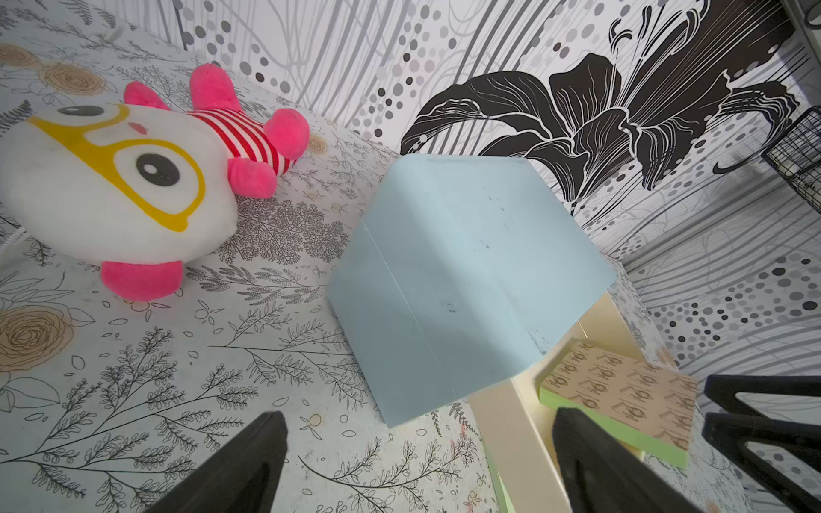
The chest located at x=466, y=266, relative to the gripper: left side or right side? Right.
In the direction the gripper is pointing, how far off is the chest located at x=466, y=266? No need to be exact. The chest located at x=466, y=266 is 7cm ahead.
